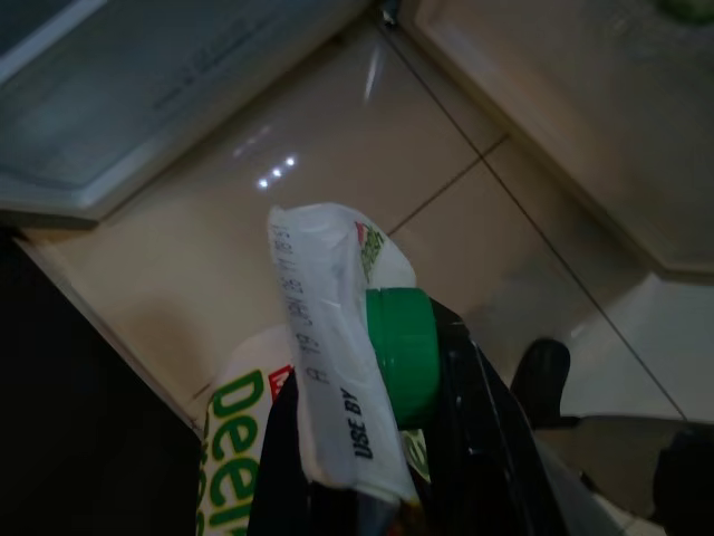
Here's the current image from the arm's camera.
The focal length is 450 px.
Estimate depth: point (336, 44).
The depth is 603 mm.
Can you tell how far point (242, 147) is from the camera?
I'd say 605 mm.
How far does point (501, 216) lie from the point of view of this shot?
The depth is 642 mm.
Distance of point (90, 221) from the lens?
565 mm.
what is distance of point (648, 413) to the camera
It's about 651 mm away.
Quick check: how far is point (643, 331) from point (501, 216)?
approx 270 mm
